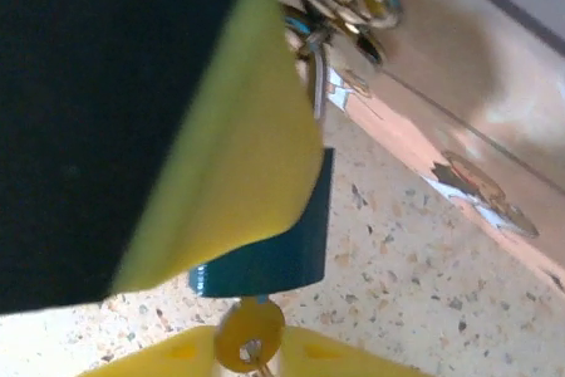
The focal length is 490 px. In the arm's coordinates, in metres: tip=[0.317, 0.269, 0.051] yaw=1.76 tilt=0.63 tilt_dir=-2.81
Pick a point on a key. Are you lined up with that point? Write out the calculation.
Key: at (250, 336)
Spot straight below the gripper: (248, 351)
Offset right in the image ≈ 0.000 m
Offset up in the image ≈ 0.002 m
Image right, in the arm's axes = (cos(yaw), sin(yaw)) = (cos(1.76), sin(1.76)) = (-0.188, 0.982)
Image up, in the arm's axes = (-sin(yaw), cos(yaw)) = (-0.982, -0.188)
Move = offset right × image right + offset up × image up = 0.000 × (-0.188, 0.982) + 0.002 × (-0.982, -0.188) = (-0.002, 0.000) m
Goal = tip + move = (0.317, 0.269) + (-0.002, 0.000) = (0.315, 0.269) m
Length of the move = √((-0.002)² + 0.000²) = 0.002 m
Lined up (within 0.02 m)? 0.002 < 0.02, so yes
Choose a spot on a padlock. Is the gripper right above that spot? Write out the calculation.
Padlock: at (278, 245)
Spot straight below the gripper: (248, 351)
Offset right in the image ≈ 0.007 m
Offset up in the image ≈ 0.019 m
Image right, in the arm's axes = (cos(yaw), sin(yaw)) = (cos(1.76), sin(1.76)) = (-0.188, 0.982)
Image up, in the arm's axes = (-sin(yaw), cos(yaw)) = (-0.982, -0.188)
Move = offset right × image right + offset up × image up = 0.007 × (-0.188, 0.982) + 0.019 × (-0.982, -0.188) = (-0.020, 0.003) m
Goal = tip + move = (0.317, 0.269) + (-0.020, 0.003) = (0.297, 0.272) m
Length of the move = √((-0.020)² + 0.003²) = 0.02022 m
Lined up (within 0.02 m)? 0.02022 ≥ 0.02, so no
